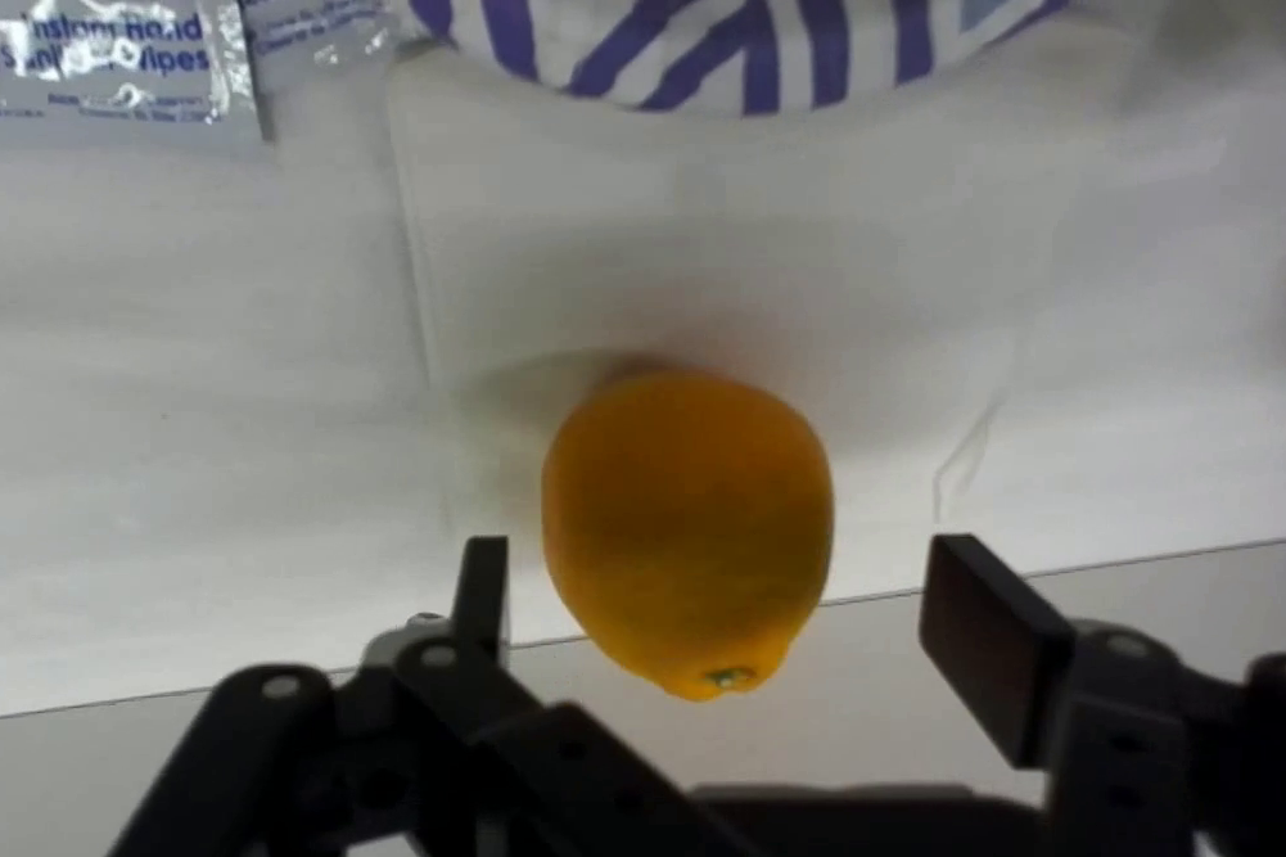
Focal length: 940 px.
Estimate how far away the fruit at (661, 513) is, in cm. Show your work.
Actual size ≈ 6.1 cm
Endpoints: (546, 456), (822, 594)
Size in the image = √((822 - 546)² + (594 - 456)²) = 309 px
Distance = focal length · actual size / size in the image = 940 · 6.1 / 309 = 18.6 cm
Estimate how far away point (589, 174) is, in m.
0.179
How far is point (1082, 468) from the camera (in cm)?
23.4
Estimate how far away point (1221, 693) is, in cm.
11.8
